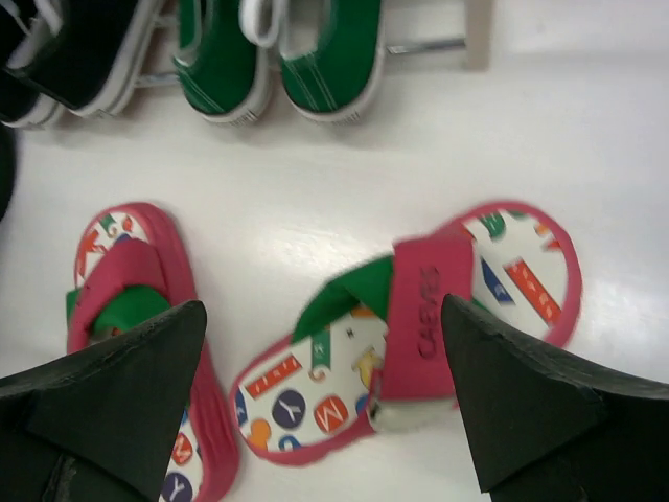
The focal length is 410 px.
As seen in the photo, from the pink-red flip-flop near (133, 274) the gripper is off to the right.
The answer for where the green sneaker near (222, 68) is vertically in the image relative to the pink-red flip-flop is up.
Horizontally, the gripper falls on this side of the green sneaker in the photo: right
